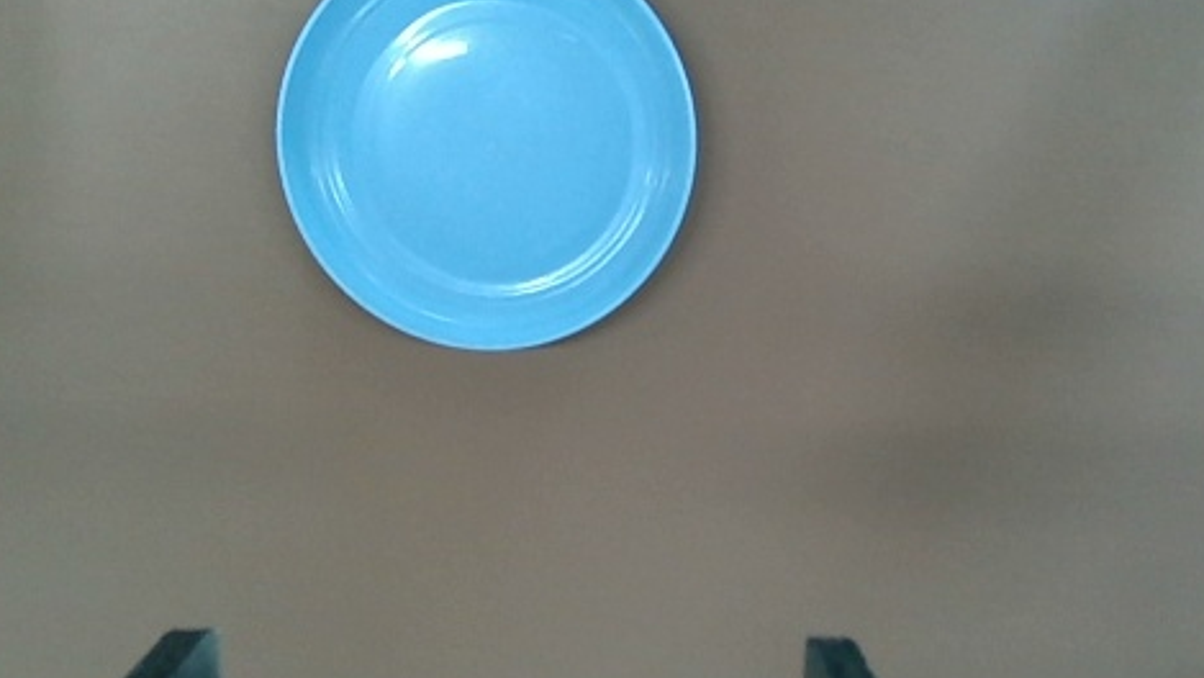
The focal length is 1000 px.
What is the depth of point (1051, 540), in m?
0.51
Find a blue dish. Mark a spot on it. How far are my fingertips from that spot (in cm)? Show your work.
Where the fingertips would meet: at (521, 661), depth ≈ 16.4 cm
Blue dish: at (491, 139), depth ≈ 48.6 cm
Ahead = object depth - fingertip depth = 48.6 - 16.4 = 32.2 cm
Right of the fingertips ≈ -3.6 cm
Down from the fingertips ≈ -13.8 cm
Distance = sqrt(ahead^2 + right^2 + down^2) = sqrt(32.2^2 + (-3.6)^2 + (-13.8)^2) = 35.2 cm
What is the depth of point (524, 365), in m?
0.51
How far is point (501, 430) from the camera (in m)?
0.52
